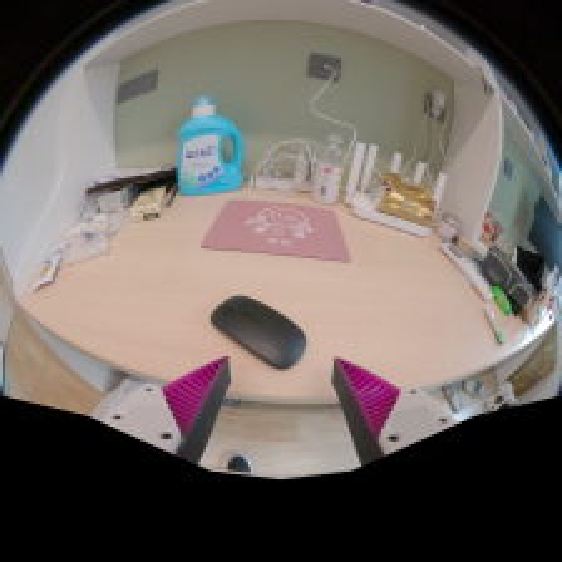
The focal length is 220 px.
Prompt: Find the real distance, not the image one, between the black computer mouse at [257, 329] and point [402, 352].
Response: 18.4 cm.

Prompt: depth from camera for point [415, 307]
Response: 29.7 cm.

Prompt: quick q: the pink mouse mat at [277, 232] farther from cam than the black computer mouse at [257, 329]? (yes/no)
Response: Yes.

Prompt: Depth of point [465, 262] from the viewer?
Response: 39.1 cm.

